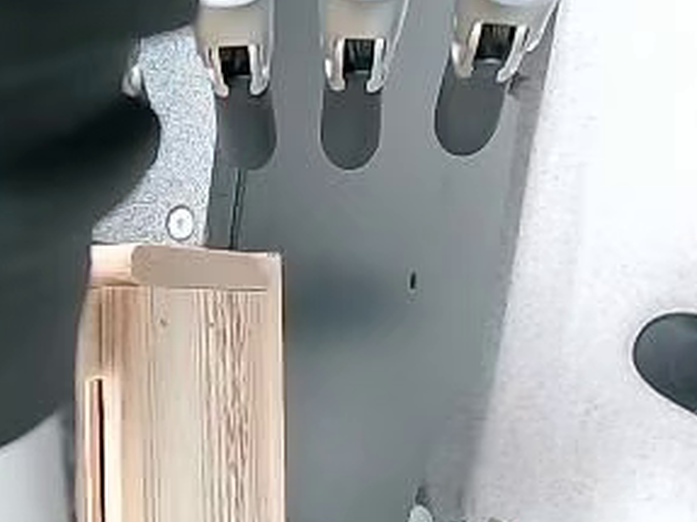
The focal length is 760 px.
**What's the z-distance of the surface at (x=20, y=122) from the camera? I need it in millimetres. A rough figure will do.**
52 mm.

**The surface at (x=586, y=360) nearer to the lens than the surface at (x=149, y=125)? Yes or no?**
No.

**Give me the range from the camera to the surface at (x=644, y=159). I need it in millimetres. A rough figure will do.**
617 mm.

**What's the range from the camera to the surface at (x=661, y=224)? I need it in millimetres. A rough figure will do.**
610 mm.

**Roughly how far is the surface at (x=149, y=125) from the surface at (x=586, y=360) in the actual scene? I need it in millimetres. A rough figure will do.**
592 mm.

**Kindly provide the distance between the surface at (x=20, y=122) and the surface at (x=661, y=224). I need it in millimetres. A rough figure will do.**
612 mm.

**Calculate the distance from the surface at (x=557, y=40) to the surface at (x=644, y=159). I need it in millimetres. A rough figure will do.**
114 mm.

